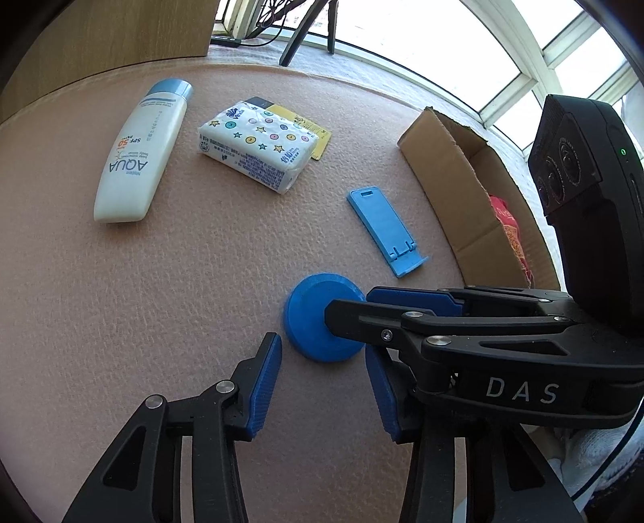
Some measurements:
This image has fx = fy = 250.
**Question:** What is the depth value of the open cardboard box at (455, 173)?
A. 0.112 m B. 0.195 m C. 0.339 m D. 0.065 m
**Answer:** B

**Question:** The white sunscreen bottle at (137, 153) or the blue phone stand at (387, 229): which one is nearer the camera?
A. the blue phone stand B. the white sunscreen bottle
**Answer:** B

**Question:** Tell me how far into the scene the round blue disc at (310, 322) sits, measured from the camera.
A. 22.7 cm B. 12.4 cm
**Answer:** B

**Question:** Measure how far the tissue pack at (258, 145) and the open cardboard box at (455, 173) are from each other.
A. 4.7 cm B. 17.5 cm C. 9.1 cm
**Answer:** B

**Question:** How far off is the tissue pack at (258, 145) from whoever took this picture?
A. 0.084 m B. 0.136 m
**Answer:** B

